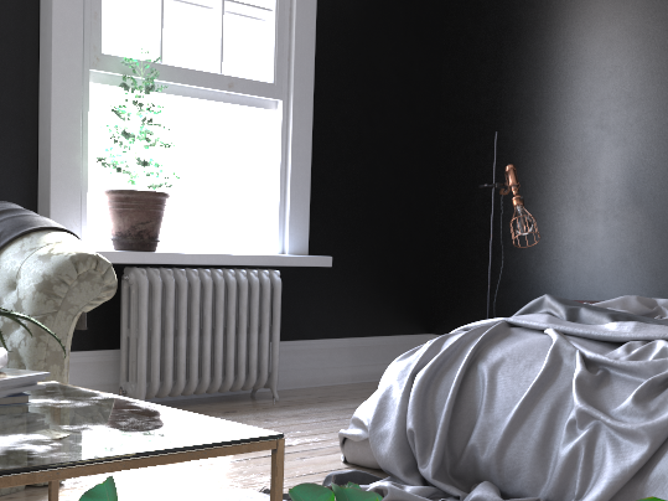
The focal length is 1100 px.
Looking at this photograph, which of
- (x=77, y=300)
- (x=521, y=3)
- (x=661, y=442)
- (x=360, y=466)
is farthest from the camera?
(x=521, y=3)

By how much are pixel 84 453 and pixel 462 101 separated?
20.5ft

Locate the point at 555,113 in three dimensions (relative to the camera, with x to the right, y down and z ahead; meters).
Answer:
(1.54, -0.95, 7.63)

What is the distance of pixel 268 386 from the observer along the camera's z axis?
22.9 ft

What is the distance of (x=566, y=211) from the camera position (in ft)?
24.7

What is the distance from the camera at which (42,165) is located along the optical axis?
20.4 ft

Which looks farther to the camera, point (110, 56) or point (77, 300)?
point (110, 56)

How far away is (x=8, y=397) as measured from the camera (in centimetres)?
300

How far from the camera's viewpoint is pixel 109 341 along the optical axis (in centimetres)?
658

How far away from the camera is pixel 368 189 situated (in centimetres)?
796

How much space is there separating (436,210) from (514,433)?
14.2 feet

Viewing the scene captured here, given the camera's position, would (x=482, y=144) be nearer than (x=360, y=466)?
No

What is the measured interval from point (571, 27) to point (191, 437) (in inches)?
223

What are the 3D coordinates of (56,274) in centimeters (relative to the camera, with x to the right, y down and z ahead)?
(-109, 10, 450)

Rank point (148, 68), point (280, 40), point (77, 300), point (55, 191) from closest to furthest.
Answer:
point (77, 300), point (55, 191), point (148, 68), point (280, 40)

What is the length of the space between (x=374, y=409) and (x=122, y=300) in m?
2.22

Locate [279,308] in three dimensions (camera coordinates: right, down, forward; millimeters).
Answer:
(-337, 362, 6927)

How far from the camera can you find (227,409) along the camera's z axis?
21.4 ft

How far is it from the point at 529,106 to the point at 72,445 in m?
5.86

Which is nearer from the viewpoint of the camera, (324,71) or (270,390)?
(270,390)

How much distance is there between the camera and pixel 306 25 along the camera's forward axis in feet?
24.1

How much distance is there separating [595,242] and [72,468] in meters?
5.57

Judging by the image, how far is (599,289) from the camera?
7.32m
